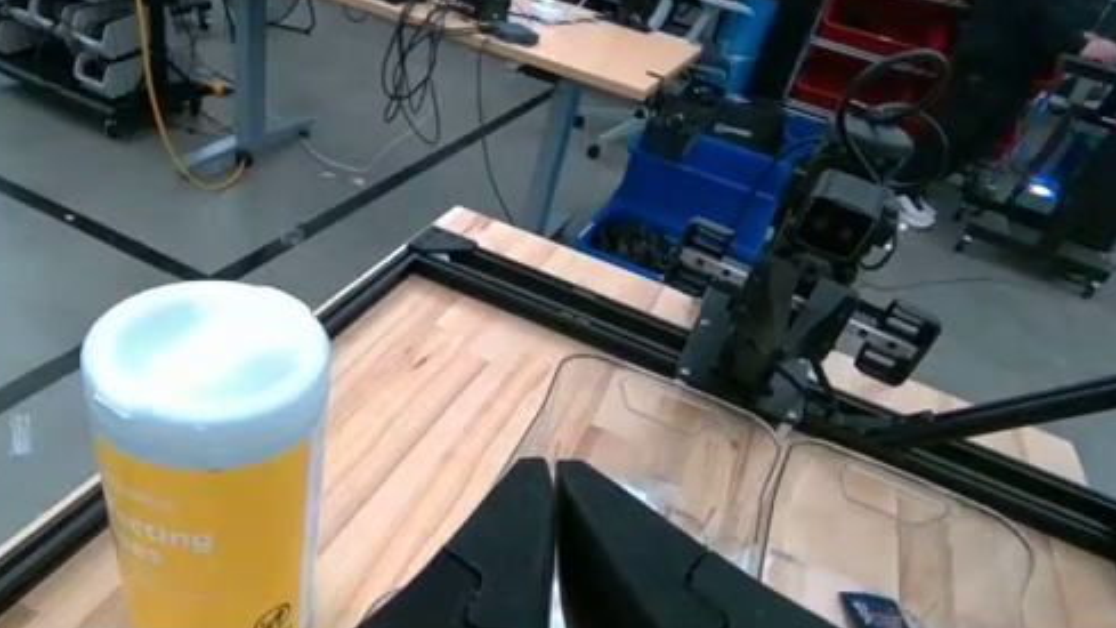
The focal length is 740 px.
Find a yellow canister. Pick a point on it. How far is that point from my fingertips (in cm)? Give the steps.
Where the fingertips would meet: at (556, 498), depth ≈ 11.0 cm
Yellow canister: at (204, 352), depth ≈ 32.5 cm
Forward = object depth − fingertip depth = 32.5 − 11.0 = 21.5 cm
Right of the fingertips ≈ -13.5 cm
Down from the fingertips ≈ -2.6 cm
Straight-line distance = √(forward² + right² + down²) = √(21.5² + (-13.5)² + (-2.6)²) = 25.5 cm
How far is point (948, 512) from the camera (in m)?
0.67
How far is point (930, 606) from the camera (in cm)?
57.5
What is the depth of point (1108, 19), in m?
3.45
